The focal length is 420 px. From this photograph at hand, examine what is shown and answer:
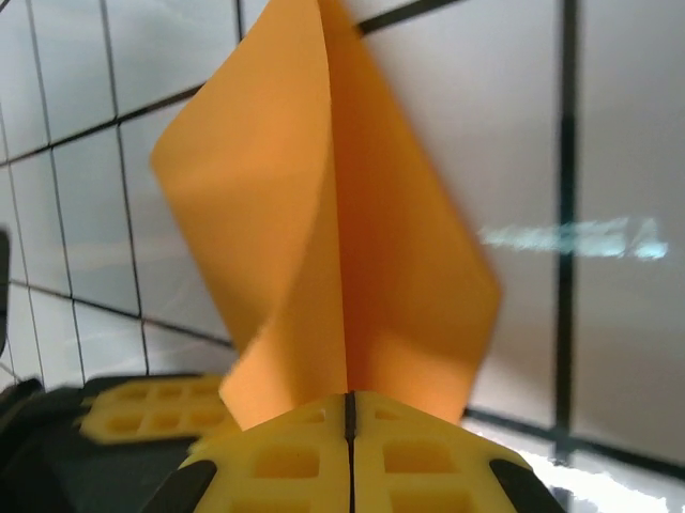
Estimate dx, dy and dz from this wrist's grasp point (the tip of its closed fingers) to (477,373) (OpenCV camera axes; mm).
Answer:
(32, -6, 11)

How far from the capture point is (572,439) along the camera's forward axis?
93mm

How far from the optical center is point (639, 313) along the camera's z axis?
81 millimetres

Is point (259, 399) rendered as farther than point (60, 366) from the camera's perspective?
No

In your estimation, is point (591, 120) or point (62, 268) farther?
point (62, 268)

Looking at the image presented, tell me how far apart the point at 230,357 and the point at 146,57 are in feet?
0.44

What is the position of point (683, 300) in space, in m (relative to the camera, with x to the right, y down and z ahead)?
(0.063, 0.007, 0.077)

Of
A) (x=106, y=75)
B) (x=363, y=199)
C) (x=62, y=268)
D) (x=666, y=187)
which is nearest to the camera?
(x=666, y=187)

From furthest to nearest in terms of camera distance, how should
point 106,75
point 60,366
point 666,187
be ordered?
1. point 60,366
2. point 106,75
3. point 666,187

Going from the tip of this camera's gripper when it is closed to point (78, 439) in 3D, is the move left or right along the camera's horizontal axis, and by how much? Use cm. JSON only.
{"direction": "left", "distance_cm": 7.5}

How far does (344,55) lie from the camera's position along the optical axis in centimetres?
11.3

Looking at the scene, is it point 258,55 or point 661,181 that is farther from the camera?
point 258,55

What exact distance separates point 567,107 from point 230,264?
0.12 meters

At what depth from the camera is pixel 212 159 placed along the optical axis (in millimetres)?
151

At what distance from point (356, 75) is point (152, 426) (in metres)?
0.12

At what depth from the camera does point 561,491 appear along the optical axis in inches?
3.76

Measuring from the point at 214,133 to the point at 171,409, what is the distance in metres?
0.09

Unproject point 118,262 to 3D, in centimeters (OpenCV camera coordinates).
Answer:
(-12.2, 0.1, 22.8)

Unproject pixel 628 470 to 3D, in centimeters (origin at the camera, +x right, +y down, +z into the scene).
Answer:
(5.9, 4.3, 8.6)

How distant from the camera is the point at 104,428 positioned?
0.12 meters

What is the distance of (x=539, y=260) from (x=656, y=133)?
3.1 centimetres

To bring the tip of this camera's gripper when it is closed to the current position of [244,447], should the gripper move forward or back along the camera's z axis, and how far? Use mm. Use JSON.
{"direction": "back", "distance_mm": 25}

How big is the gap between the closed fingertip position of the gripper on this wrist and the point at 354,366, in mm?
31

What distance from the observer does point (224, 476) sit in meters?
0.06

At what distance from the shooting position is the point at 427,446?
7.0 cm

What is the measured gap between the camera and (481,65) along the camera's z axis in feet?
0.31

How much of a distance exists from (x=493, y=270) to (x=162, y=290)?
0.524ft
